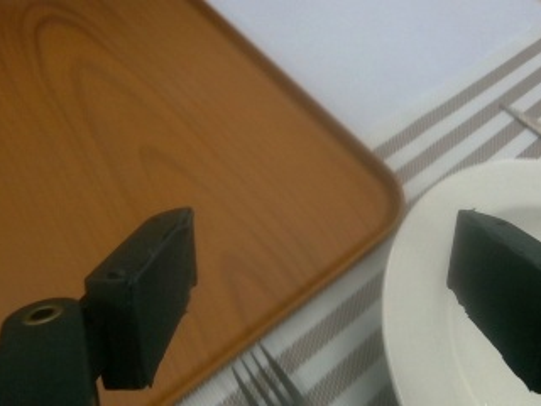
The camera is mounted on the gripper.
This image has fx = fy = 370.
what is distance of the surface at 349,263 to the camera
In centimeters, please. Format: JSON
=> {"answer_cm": 20.6}
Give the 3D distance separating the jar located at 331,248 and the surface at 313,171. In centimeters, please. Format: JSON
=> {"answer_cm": null}
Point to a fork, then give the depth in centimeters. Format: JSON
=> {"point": [269, 381], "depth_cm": 18.6}
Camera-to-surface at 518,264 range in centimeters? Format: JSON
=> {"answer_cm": 7.3}
